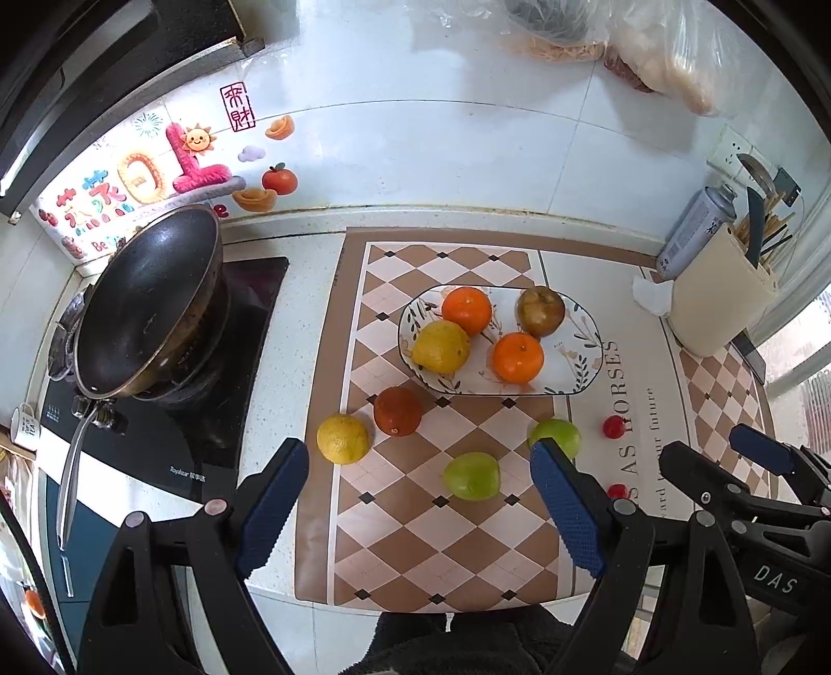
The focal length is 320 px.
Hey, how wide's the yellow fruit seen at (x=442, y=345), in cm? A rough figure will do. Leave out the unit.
6
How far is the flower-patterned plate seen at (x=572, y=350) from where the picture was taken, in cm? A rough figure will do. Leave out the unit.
41
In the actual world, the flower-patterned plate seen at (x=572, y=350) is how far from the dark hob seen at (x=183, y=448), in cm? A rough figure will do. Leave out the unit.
57
